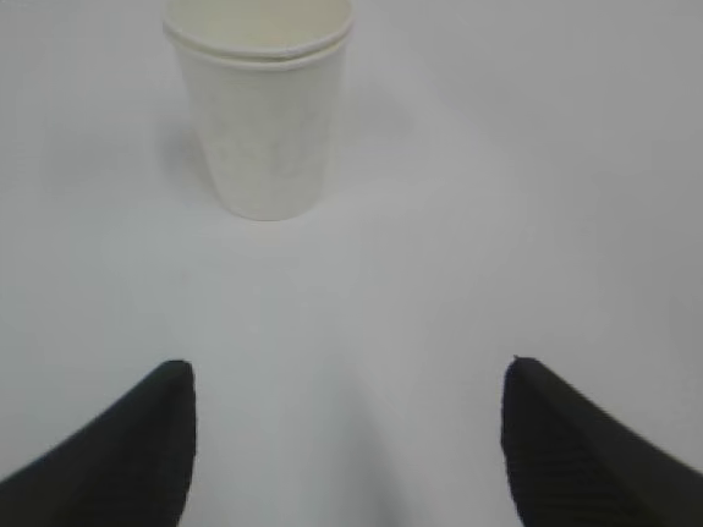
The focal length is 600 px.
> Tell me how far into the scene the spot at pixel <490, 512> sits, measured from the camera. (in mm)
The distance from the camera to the spot at pixel <490, 512> is 184 millimeters.
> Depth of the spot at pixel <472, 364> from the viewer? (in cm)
The spot at pixel <472, 364> sits 22.1 centimeters from the camera.
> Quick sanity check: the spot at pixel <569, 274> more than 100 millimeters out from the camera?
yes
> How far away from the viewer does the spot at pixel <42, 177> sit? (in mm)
The distance from the camera to the spot at pixel <42, 177> is 285 millimeters.
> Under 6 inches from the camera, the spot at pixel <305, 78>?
no
